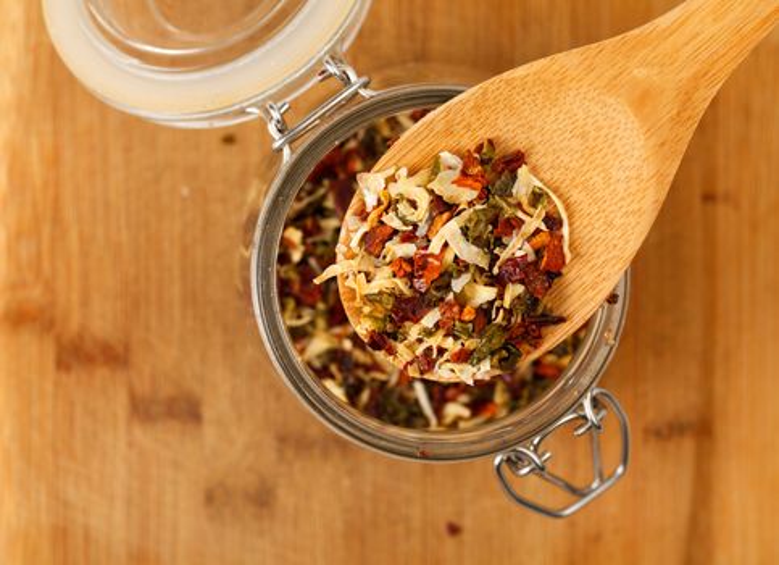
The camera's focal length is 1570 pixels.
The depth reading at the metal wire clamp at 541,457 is 330 millimeters.
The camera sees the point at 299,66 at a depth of 323 millimeters.
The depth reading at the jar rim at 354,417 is 331 millimeters.
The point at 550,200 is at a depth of 319 millimeters.
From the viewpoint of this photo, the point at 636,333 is 366 millimeters away.
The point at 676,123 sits 314 millimeters from the camera.
